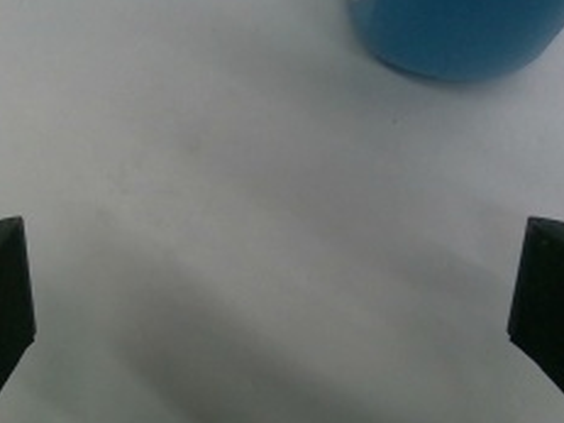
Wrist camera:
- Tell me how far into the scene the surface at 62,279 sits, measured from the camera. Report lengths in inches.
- Approximately 4.7 in.
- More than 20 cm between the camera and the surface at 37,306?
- No.
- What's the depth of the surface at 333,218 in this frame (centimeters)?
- Approximately 12.0 cm.
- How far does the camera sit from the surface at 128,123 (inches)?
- Approximately 5.0 in.
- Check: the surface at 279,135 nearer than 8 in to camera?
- Yes.
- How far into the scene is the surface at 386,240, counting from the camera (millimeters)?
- Approximately 118 mm.
